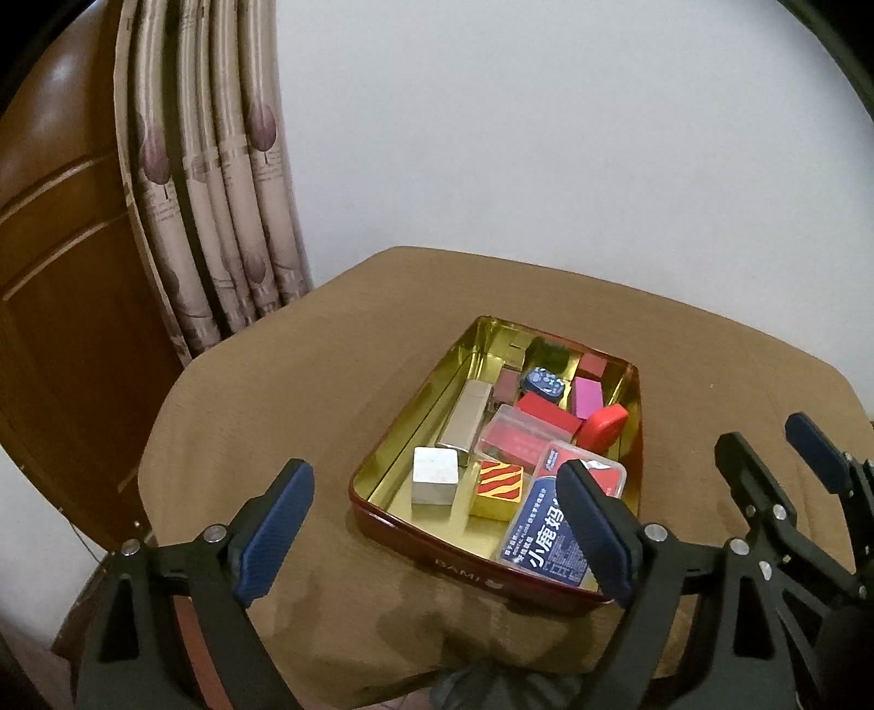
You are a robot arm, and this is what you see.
Prompt: Of the blue printed pack and the pink block at [588, 396], is the pink block at [588, 396] the one that isn't nearer the camera?
Response: yes

Prompt: If the white cube at [435, 481] were pushed toward the right edge of the photo, would it get horizontally farther from the pink block at [588, 396]?
Response: no

Prompt: If the white cube at [435, 481] is to end up where the pink block at [588, 396] is now, must it go left or right in the camera view?
Response: right

